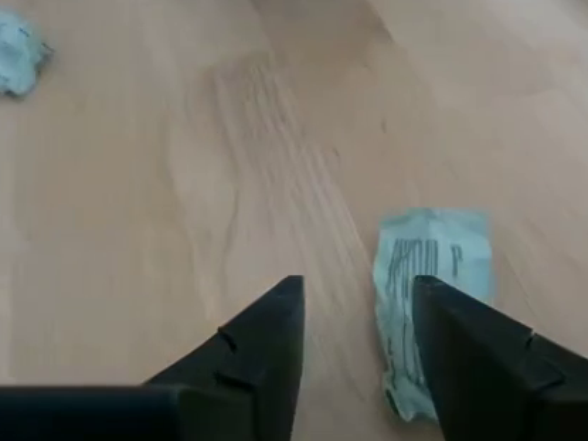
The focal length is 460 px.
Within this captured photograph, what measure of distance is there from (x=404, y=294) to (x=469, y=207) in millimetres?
39

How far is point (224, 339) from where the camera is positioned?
2.84 inches

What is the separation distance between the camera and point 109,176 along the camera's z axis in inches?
5.68

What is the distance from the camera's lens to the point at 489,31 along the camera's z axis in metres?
0.18

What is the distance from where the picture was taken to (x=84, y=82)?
0.547 feet

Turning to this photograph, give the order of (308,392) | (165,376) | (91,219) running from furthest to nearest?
(91,219), (308,392), (165,376)

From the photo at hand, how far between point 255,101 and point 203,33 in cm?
4.4

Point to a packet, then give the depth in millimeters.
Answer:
[410, 257], 125 millimeters

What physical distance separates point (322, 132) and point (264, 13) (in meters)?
0.07

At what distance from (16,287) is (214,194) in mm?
58

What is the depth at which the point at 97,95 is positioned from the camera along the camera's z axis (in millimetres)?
163

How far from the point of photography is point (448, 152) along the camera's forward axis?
15.0 centimetres

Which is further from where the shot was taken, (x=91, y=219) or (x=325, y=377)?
(x=91, y=219)

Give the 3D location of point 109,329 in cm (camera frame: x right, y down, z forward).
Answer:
(-4.7, 2.8, 11.8)

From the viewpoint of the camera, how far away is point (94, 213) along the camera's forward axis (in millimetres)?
137

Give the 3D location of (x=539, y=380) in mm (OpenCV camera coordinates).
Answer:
(32, 21, 58)

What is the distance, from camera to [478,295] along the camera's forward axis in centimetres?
11.9
